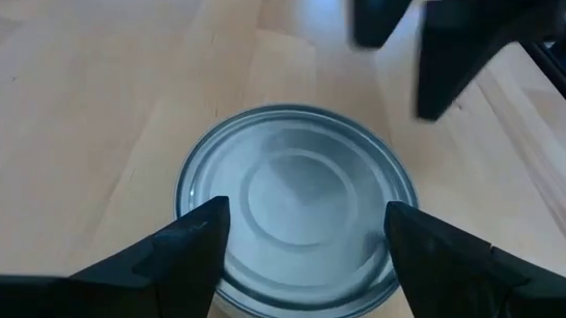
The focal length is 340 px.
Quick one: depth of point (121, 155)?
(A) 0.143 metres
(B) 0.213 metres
A

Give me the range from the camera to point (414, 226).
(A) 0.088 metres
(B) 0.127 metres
A

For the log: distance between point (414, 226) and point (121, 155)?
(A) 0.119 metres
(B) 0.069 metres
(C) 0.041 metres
A

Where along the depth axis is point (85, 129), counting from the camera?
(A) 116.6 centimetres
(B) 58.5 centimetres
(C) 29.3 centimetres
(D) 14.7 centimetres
D

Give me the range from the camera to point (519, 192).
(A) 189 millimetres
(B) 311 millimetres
A

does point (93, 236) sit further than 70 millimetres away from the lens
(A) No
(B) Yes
B

